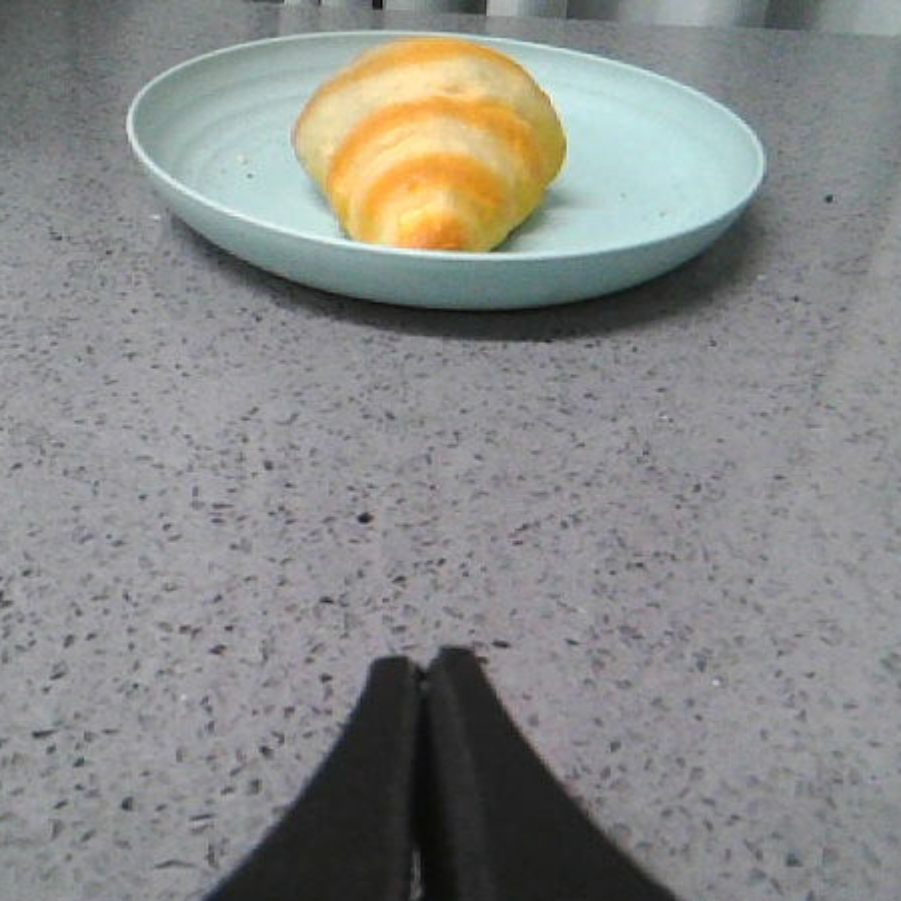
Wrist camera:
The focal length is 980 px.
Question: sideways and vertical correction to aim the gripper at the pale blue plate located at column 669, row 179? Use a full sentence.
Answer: In the plane at right angles to the fingers, the tool must move to align with the pale blue plate located at column 669, row 179 by 0.086 metres right and 0.042 metres up.

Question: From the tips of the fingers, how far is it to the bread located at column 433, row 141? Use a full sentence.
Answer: Measured at the fingertips, my distance to the bread located at column 433, row 141 is 0.200 metres.

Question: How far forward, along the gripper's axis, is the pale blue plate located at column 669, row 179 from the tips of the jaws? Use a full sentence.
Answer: The along-axis distance from the fingertips to the pale blue plate located at column 669, row 179 works out to 0.260 metres.

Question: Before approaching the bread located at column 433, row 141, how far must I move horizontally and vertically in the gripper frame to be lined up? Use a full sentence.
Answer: The in-plane displacement from the gripper axis to the bread located at column 433, row 141 amounts to 0.002 metres right and 0.058 metres up.

